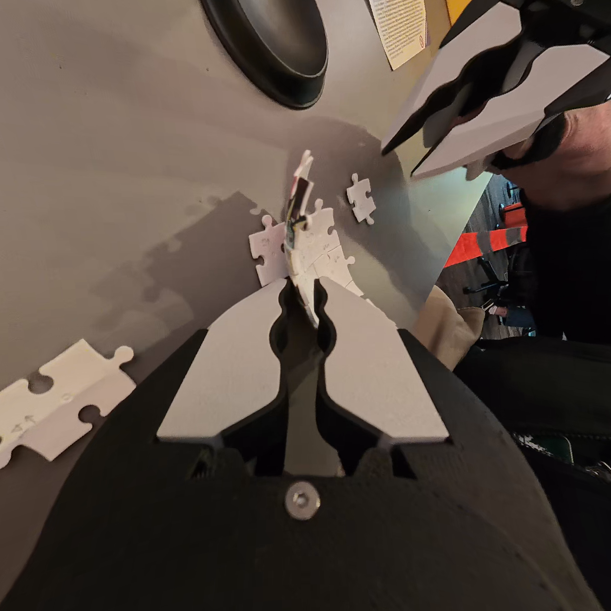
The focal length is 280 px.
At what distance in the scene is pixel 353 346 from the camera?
0.087m

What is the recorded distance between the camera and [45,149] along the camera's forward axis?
90 mm

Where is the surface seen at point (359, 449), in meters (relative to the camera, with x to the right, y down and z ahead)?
(0.013, 0.035, 0.068)

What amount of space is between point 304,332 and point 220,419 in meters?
0.101

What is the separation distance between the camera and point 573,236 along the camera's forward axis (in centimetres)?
25.0

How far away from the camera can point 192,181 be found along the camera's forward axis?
12.4 cm

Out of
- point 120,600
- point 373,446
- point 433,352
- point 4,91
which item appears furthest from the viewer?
point 433,352

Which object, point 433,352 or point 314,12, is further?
point 433,352

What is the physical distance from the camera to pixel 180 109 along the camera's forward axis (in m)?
0.122

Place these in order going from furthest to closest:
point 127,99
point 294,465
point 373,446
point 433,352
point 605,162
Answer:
point 433,352 > point 605,162 > point 294,465 > point 127,99 > point 373,446

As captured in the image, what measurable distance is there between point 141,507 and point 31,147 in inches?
4.30

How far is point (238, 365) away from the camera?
8.0cm

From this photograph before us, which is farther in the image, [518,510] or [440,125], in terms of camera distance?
[440,125]

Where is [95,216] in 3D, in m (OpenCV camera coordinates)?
(-0.073, -0.031, 0.098)

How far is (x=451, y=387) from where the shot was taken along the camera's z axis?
0.244ft

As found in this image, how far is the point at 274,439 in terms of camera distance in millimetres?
76

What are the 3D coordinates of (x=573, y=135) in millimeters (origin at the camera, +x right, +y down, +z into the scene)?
(177, -112, 187)

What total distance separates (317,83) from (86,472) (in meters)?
0.215

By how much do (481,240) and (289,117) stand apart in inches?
62.56

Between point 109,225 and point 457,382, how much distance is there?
0.406 ft

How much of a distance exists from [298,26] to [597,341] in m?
0.397

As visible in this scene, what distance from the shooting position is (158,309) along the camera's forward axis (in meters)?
0.110

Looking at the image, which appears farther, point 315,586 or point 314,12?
point 314,12
